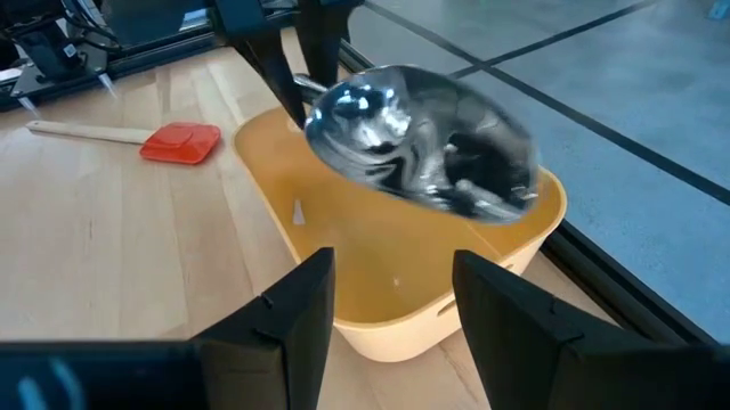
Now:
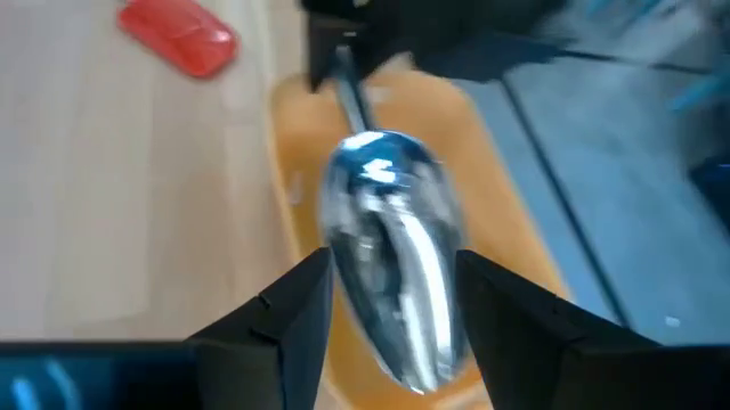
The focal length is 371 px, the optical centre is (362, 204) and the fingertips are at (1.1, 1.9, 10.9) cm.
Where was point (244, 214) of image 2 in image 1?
[249, 235]
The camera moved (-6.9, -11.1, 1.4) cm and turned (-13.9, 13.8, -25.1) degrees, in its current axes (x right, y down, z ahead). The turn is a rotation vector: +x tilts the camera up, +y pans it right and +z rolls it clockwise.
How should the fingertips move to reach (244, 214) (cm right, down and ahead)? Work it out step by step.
Match in image 1: (249, 235)
Lens distortion: small
Corrected for the turn = (249, 235) rotated by (13.9, -13.8, 25.1) degrees = (157, 65)
Shift in y = 65 - 214 = -149 px
Pixels from centre = 65 - 204 = -139 px
Depth = (focal length × move down - pixels from centre × move ahead) / shift = (371 × (-11.1) - (-139) × 1.4) / (-149) = (-4118.1 - (-194.6)) / (-149) = -3923.5 / (-149) = 26.3 cm
Right of the camera = (x - centre x) × depth / focal length = (244 - 362) × 26.3 / 371 = -8.4 cm
Down from the camera = (y - centre y) × depth / focal length = (214 - 204) × 26.3 / 371 = 0.7 cm
From the fingertips = (right, down, depth) - fingertips = (-8.4, 0.7, 26.3) - (1.1, 1.9, 10.9) = (-9.5, -1.2, 15.4) cm
Is that point where the fingertips would close? no
